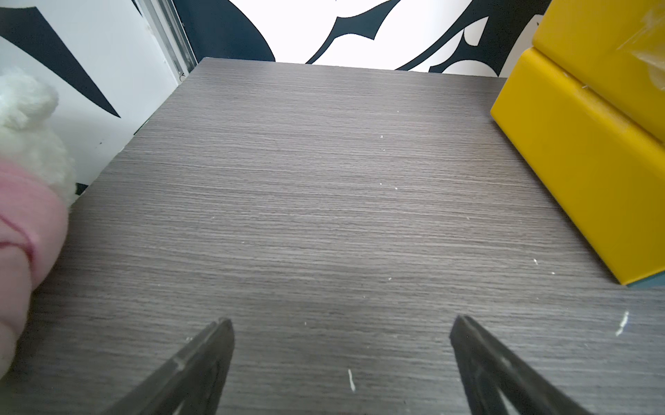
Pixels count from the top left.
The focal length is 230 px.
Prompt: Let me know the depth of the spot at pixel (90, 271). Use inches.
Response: It's about 6.7 in away.

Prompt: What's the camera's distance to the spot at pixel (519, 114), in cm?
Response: It's 24.3 cm away.

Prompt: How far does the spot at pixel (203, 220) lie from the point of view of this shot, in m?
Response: I'd say 0.198 m.

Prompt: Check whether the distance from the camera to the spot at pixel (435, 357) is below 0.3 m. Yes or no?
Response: Yes

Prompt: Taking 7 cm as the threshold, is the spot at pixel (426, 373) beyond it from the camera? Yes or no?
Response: Yes

